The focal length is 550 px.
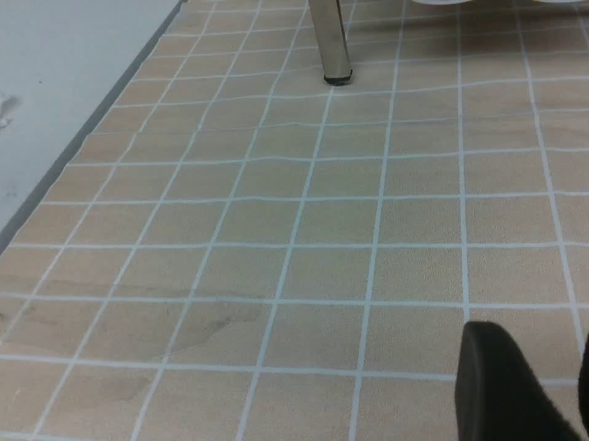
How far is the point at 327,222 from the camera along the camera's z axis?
1.092 ft

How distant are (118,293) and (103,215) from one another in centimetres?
7.8

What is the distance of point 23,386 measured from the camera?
29.1 cm

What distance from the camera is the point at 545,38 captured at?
0.434 m

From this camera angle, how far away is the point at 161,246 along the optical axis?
0.348 meters

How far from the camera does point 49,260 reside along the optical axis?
36.0 centimetres

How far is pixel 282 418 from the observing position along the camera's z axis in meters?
0.247

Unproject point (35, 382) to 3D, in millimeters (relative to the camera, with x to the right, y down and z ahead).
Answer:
(-132, 83, 291)

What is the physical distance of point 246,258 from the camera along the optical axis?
325mm

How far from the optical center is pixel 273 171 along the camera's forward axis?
380mm

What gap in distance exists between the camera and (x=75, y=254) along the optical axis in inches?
14.14

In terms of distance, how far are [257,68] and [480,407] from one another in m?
0.446

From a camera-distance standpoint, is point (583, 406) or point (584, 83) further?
point (584, 83)

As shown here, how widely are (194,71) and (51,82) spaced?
0.150 metres

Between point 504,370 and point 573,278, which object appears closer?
point 504,370

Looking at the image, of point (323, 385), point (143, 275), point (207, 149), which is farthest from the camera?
point (207, 149)

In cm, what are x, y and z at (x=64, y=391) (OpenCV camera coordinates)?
(-11.4, 8.5, 28.3)

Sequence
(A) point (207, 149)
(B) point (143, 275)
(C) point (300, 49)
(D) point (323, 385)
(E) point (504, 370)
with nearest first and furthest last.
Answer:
(E) point (504, 370) < (D) point (323, 385) < (B) point (143, 275) < (A) point (207, 149) < (C) point (300, 49)

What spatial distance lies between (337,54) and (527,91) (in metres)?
0.143

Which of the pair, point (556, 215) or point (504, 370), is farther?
point (556, 215)

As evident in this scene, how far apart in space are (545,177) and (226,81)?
11.14 inches

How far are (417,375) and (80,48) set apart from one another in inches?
20.42

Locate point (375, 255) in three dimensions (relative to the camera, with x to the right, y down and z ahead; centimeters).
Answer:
(4.5, 2.0, 30.5)
